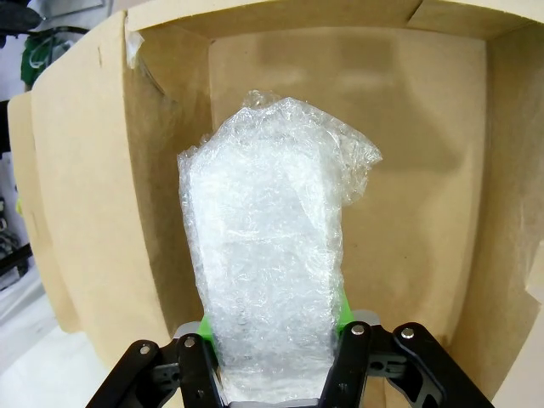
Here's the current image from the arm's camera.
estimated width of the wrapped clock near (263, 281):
5.5 cm.
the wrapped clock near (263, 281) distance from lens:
10.2 cm.
